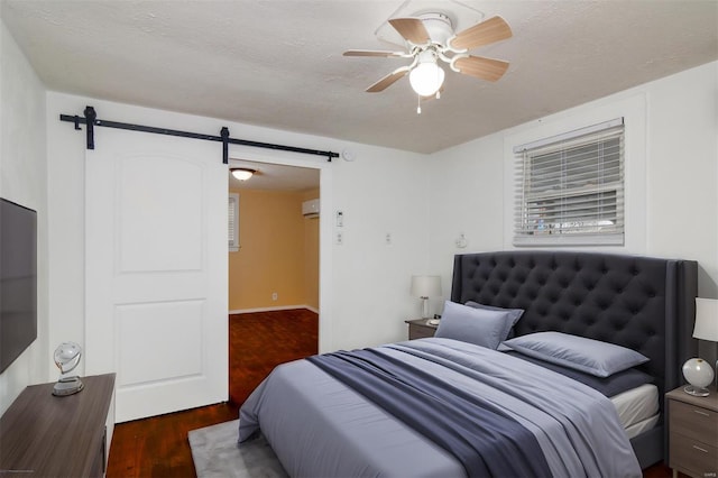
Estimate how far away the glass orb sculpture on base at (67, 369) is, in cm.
198.4
